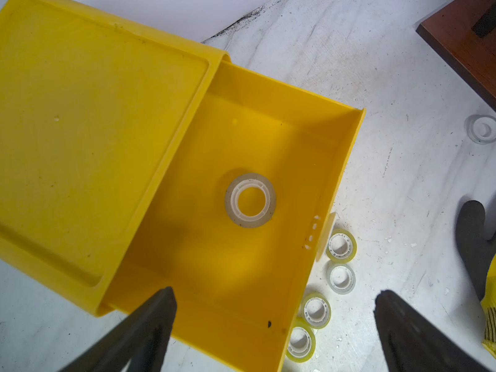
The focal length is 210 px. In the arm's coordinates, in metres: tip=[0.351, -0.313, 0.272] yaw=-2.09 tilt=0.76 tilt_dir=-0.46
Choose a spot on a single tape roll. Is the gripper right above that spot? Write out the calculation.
Single tape roll: pixel (250, 201)
Spot straight below the gripper: (284, 275)
Offset right in the image ~ -0.031 m
Offset up in the image ~ 0.063 m
Image right, in the arm's axes = (cos(yaw), sin(yaw)) = (cos(-2.09), sin(-2.09)) = (-0.496, -0.868)
Image up, in the arm's axes = (-sin(yaw), cos(yaw)) = (0.868, -0.496)
Move = offset right * image right + offset up * image up = -0.031 * (-0.496, -0.868) + 0.063 * (0.868, -0.496) = (0.070, -0.004) m
New position = tip + move = (0.351, -0.313) + (0.070, -0.004) = (0.421, -0.317) m
Length of the move = sqrt(0.070**2 + (-0.004)**2) = 0.070 m
Lined up (within 0.02 m)? 0.070 >= 0.02, so no
